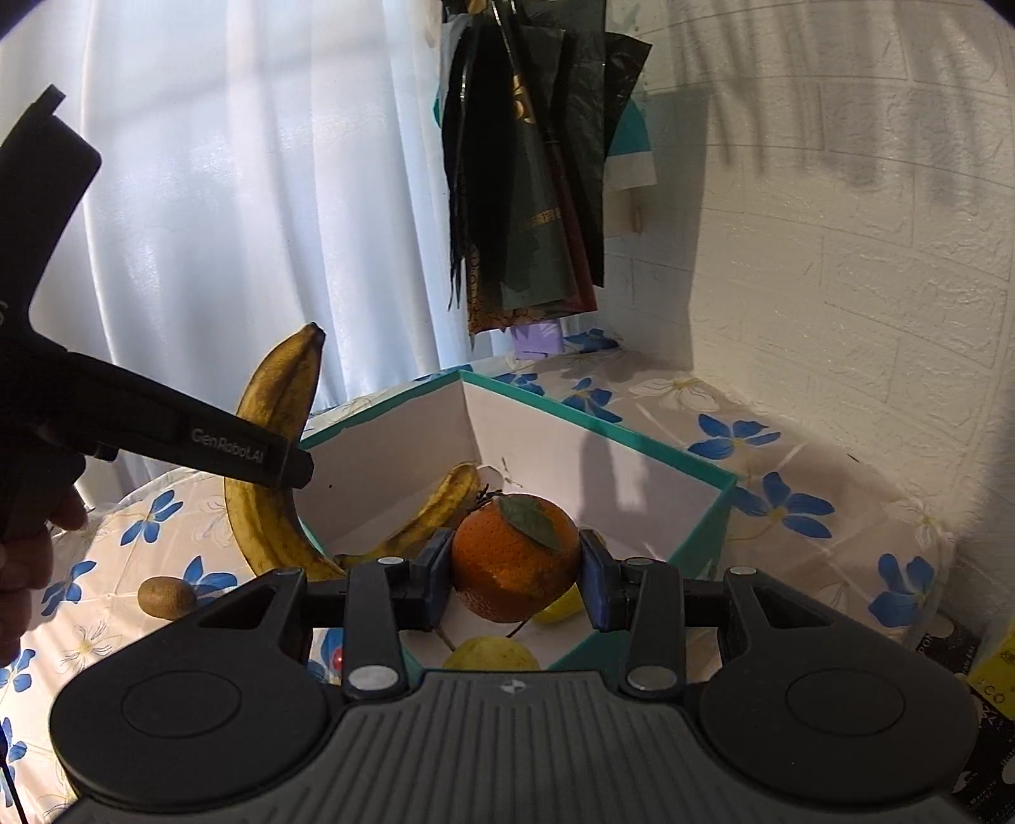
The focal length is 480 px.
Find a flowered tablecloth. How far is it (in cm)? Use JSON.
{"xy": [793, 457], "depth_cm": 42.4}
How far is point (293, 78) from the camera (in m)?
0.46
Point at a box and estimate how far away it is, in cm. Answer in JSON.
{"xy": [603, 431], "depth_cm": 34.2}
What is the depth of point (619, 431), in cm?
33.0
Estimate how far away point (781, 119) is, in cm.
33.9
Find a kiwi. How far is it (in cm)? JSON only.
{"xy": [167, 596], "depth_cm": 32.1}
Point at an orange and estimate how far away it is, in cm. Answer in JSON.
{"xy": [514, 558], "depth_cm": 11.1}
